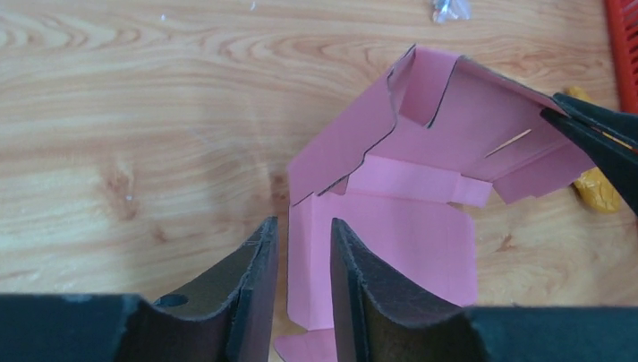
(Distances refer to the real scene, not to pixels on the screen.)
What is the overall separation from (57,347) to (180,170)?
20.1 cm

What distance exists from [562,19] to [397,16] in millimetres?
245

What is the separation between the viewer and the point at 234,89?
0.819ft

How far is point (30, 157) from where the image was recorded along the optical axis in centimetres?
19.1

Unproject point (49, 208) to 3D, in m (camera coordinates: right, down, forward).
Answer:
(-0.135, 0.014, 0.188)

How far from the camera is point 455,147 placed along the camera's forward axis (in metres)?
0.24

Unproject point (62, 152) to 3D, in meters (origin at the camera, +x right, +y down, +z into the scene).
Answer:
(-0.135, -0.015, 0.197)

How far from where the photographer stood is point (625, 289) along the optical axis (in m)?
0.36

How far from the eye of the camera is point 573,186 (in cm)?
36.9

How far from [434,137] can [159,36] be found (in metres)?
0.18

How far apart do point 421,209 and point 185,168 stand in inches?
6.04

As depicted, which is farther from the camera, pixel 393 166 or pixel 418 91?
pixel 393 166

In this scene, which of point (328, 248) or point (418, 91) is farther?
point (328, 248)

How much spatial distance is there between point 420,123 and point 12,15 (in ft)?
0.74

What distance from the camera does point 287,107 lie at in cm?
26.3

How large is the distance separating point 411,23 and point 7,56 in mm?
292

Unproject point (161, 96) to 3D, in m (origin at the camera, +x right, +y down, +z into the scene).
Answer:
(-0.094, -0.051, 0.228)

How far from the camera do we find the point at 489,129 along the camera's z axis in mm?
225

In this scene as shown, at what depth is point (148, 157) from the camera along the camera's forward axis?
21.5cm

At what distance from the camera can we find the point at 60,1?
21.8 cm

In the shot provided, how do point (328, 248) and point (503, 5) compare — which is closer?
point (328, 248)

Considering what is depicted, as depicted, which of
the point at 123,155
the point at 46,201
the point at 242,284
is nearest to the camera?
the point at 242,284

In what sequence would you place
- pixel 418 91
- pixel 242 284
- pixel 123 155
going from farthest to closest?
pixel 123 155, pixel 418 91, pixel 242 284
